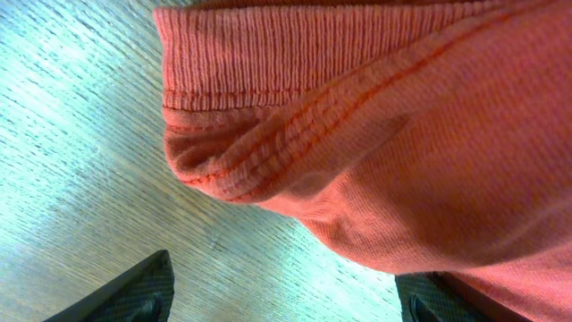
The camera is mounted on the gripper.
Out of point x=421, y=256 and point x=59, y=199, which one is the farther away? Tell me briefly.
I think point x=59, y=199.
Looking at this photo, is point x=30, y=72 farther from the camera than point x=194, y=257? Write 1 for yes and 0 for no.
0
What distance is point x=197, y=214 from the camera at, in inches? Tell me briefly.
Approximately 3.9 in.
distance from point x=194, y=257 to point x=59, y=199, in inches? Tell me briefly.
It comes to 2.1 in.
